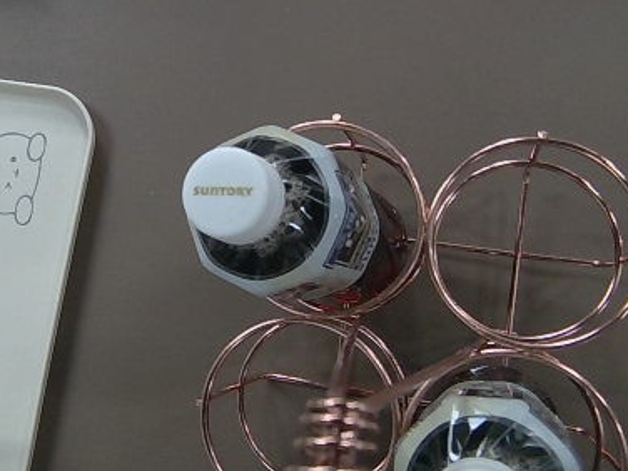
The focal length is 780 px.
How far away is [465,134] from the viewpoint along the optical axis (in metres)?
0.459

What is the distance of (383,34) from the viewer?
469mm

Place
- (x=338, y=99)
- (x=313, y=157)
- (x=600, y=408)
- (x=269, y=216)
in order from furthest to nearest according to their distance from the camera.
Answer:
1. (x=338, y=99)
2. (x=600, y=408)
3. (x=313, y=157)
4. (x=269, y=216)

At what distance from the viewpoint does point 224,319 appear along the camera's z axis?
46.1cm

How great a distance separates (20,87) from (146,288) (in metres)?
0.152

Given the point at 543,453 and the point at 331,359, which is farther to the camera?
the point at 331,359

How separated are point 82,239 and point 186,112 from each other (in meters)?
0.102

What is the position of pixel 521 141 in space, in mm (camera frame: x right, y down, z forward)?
(117, -54, 452)

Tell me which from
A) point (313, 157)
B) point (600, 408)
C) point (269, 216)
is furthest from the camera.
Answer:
point (600, 408)

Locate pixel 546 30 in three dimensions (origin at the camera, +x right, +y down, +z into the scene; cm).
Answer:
(13.4, -11.9, 46.0)

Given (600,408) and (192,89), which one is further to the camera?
(192,89)

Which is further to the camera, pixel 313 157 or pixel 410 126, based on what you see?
pixel 410 126

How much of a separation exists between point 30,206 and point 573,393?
1.104 ft

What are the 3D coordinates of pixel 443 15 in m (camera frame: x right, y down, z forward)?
(0.077, -0.131, 0.467)

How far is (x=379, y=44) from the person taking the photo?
1.537ft

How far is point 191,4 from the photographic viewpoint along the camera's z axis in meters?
0.482

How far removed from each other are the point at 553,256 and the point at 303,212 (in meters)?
0.229

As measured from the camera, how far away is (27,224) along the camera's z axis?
18.75 inches

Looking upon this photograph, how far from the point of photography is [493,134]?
45.8 cm

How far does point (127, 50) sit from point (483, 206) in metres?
0.239

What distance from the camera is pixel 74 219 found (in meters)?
0.465

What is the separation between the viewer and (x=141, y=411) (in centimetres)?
46.1

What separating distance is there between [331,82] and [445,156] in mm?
80
